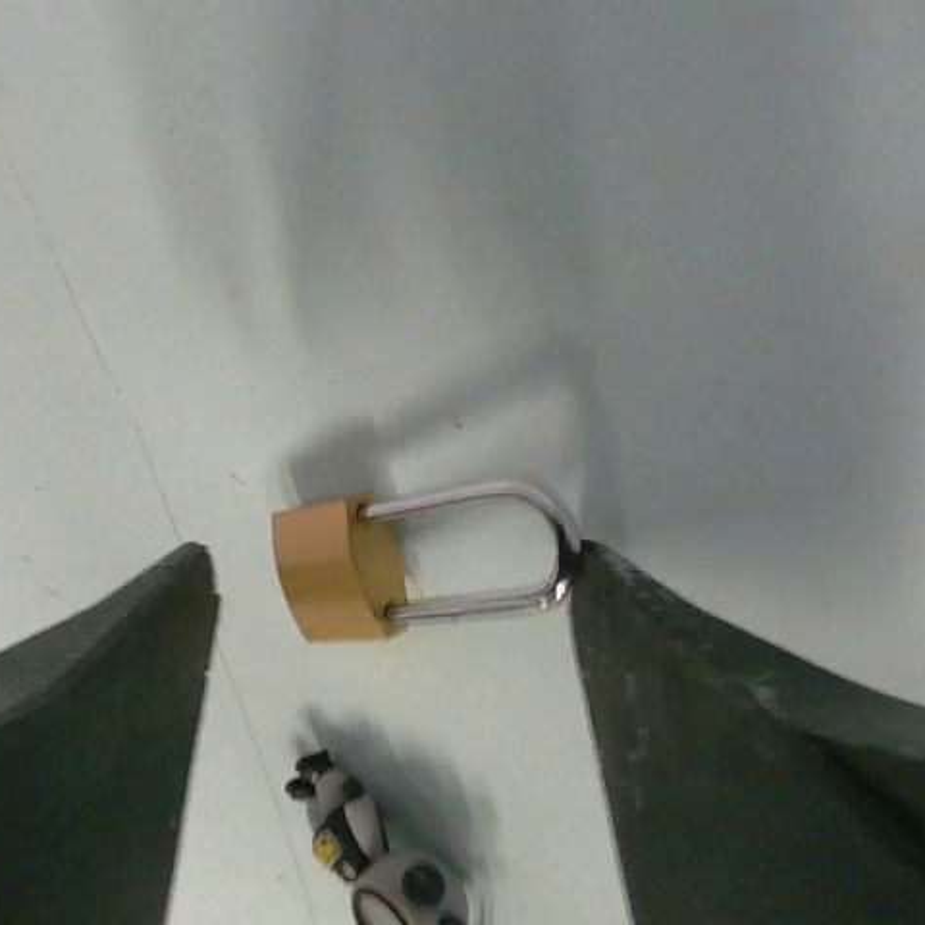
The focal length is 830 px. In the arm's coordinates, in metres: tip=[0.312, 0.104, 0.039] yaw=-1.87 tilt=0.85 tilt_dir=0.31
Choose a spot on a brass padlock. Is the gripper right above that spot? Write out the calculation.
Brass padlock: at (340, 569)
Going straight down, the gripper lands at: (460, 527)
Error right in the image ≈ -0.019 m
Error up in the image ≈ -0.008 m
Image right, in the arm's axes = (cos(yaw), sin(yaw)) = (cos(-1.87), sin(-1.87)) = (-0.295, -0.956)
Image up, in the arm's axes = (-sin(yaw), cos(yaw)) = (0.956, -0.295)
Move = error right · image right + error up · image up = -0.019 · (-0.295, -0.956) + (-0.008) · (0.956, -0.295) = (-0.002, 0.021) m
Goal = tip + move = (0.312, 0.104) + (-0.002, 0.021) = (0.310, 0.125) m
Distance to move = √((-0.002)² + 0.021²) = 0.021 m
Lined up (within 0.02 m)? 0.021 ≥ 0.02, so no
